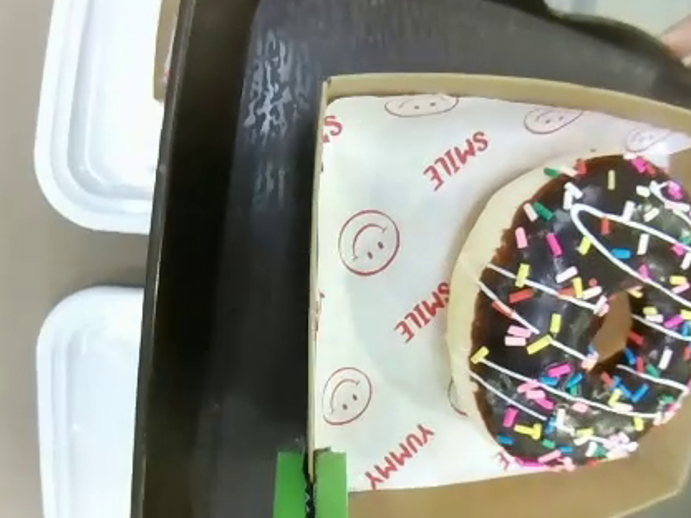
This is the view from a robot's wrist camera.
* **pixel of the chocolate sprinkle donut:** [594, 316]
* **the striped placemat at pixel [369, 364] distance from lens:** No striped placemat visible
